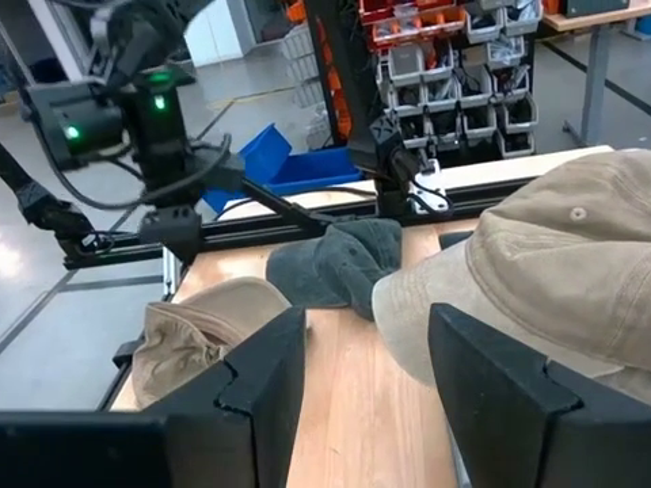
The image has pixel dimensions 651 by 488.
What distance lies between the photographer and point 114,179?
3.466 m

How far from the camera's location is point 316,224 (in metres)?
0.734

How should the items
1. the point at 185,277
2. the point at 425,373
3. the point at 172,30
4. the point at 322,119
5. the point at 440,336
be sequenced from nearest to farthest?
the point at 440,336
the point at 425,373
the point at 172,30
the point at 185,277
the point at 322,119

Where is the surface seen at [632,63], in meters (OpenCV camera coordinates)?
(2.316, -1.365, 3.287)

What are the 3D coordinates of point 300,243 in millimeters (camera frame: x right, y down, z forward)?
(-39, -1, 681)

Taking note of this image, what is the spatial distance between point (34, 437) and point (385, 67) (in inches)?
90.44

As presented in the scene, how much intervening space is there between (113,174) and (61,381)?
2279mm

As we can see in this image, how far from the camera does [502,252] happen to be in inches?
9.97

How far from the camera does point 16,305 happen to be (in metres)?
2.296

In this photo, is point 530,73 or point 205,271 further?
point 530,73

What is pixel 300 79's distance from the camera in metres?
2.760

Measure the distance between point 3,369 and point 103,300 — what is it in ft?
1.620

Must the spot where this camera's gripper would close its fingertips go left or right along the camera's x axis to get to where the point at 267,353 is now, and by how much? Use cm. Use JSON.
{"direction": "left", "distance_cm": 2.0}

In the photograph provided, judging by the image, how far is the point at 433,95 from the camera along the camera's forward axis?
2.153 m

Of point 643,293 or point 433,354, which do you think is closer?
point 433,354

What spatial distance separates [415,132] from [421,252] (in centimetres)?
175.4

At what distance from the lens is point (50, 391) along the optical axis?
171.5 centimetres

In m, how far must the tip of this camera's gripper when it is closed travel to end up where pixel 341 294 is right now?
0.477

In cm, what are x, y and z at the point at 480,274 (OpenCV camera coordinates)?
(9.3, 1.8, 26.3)

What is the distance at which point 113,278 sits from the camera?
2.319m

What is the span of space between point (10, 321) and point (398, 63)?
7.604 feet

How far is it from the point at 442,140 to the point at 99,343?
1.890m

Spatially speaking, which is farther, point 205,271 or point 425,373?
point 205,271

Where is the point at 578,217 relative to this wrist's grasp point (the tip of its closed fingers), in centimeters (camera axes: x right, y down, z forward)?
(15.0, -3.6, 16.8)

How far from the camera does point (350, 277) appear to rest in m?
0.557

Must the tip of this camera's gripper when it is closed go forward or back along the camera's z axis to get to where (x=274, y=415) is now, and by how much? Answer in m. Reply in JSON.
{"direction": "back", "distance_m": 0.040}

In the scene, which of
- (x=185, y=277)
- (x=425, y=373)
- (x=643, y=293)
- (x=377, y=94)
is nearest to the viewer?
(x=643, y=293)
